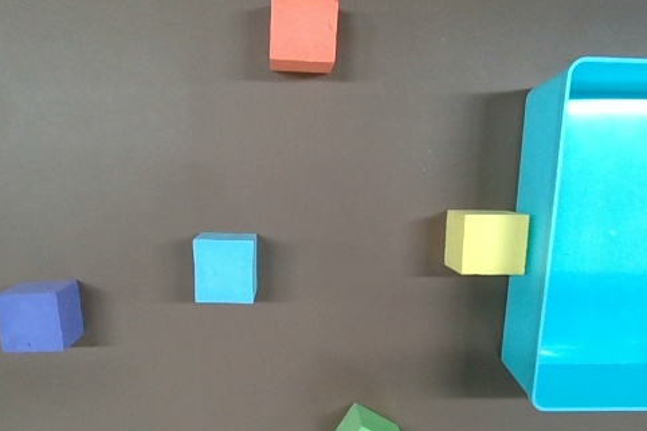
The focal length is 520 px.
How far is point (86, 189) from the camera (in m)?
0.542
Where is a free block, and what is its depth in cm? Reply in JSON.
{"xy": [38, 314], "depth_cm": 51.0}
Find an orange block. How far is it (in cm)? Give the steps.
Location: (304, 19)
Edges: (270, 28), (336, 30)
Size in the image = sqrt((336 - 270)^2 + (30 - 28)^2) = 66 px
True size: about 5.9 cm
Distance = focal length * true size / size in the image = 520 * 5.9 / 66 = 46.5 cm
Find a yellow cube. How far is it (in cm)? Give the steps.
Location: (485, 241)
Edges: (446, 241), (526, 244)
Size in the image = sqrt((526 - 446)^2 + (244 - 241)^2) = 80 px
True size: about 7.9 cm
Distance = focal length * true size / size in the image = 520 * 7.9 / 80 = 51.4 cm
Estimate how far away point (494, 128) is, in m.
0.539
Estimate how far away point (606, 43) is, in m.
0.523
